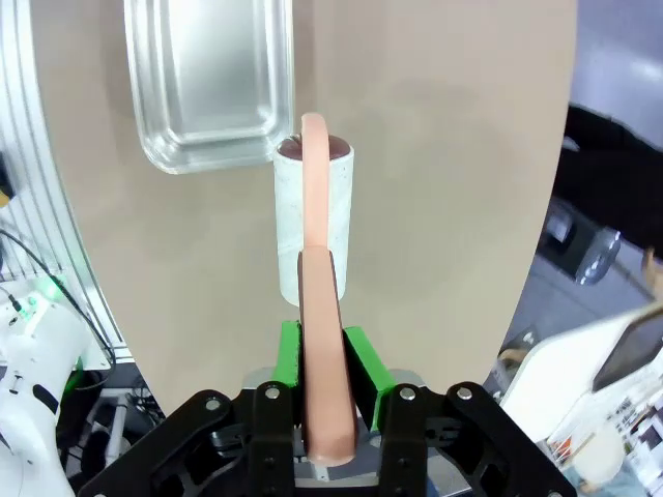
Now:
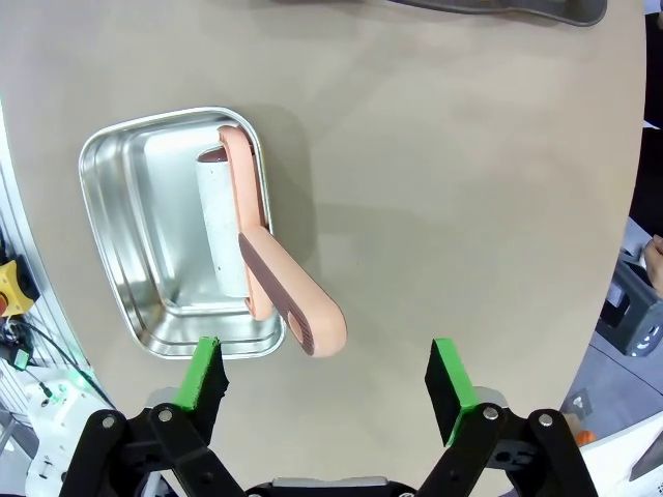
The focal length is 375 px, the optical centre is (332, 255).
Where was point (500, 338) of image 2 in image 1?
[470, 184]
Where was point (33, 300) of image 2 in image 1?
[9, 199]
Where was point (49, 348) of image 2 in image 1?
[19, 257]
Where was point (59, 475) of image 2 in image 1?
[30, 389]
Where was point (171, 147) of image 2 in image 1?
out of view
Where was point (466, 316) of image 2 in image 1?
[440, 156]
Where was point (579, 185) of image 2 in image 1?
[527, 53]
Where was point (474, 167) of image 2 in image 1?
[443, 24]
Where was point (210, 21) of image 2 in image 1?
out of view
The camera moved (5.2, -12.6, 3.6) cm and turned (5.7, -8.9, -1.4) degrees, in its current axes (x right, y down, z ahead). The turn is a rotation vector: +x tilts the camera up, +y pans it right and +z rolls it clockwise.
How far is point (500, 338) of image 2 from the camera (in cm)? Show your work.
In image 1: (470, 184)
Lens distortion: too large to triangulate
Depth by eye ≈ 35.9 cm
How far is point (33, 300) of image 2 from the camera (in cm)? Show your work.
In image 1: (9, 199)
Lens distortion: too large to triangulate
Depth by eye ≈ 45.6 cm
